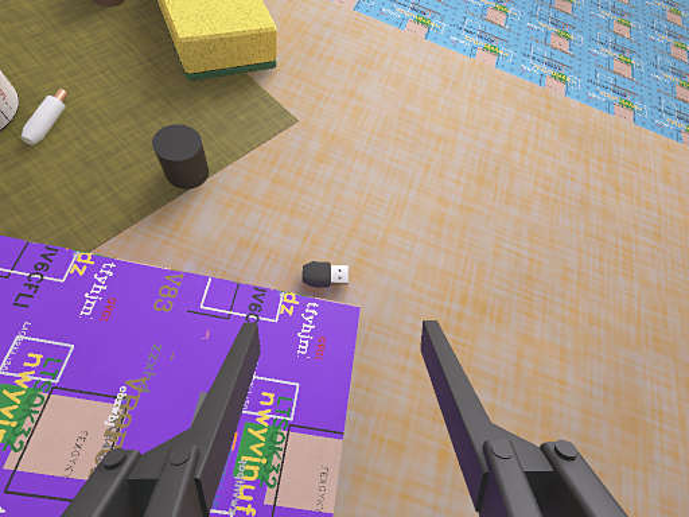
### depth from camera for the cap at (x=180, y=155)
223mm.

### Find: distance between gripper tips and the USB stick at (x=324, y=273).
92mm.

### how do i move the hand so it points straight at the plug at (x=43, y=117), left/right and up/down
Left 194mm, up 76mm.

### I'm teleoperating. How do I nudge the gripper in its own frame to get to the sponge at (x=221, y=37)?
Left 85mm, up 130mm, forward 189mm.

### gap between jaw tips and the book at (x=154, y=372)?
112mm.

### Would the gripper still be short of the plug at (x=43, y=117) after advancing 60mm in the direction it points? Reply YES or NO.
YES.

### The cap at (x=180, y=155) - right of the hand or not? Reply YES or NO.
NO.

